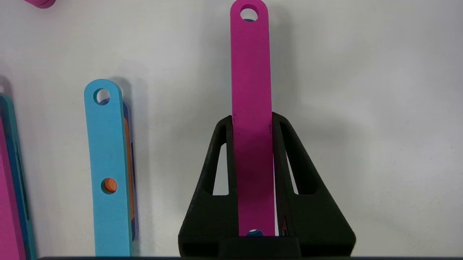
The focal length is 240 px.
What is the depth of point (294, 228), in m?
0.07
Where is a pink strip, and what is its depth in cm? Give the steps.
Position in the image: (251, 84)
Opposite edges: (232, 118), (271, 117)
Size in the image = sqrt((271 - 232)^2 + (118 - 117)^2) = 39 px
Physical size: about 2.0 cm
Depth = focal length * physical size / size in the image = 240 * 2.0 / 39 = 12.3 cm
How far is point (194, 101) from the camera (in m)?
0.14
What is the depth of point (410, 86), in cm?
13.6
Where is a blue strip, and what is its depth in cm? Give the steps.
Position in the image: (105, 115)
Opposite edges: (90, 169), (126, 166)
Size in the image = sqrt((126 - 90)^2 + (169 - 166)^2) = 36 px
Physical size: about 2.0 cm
Depth = focal length * physical size / size in the image = 240 * 2.0 / 36 = 13.3 cm
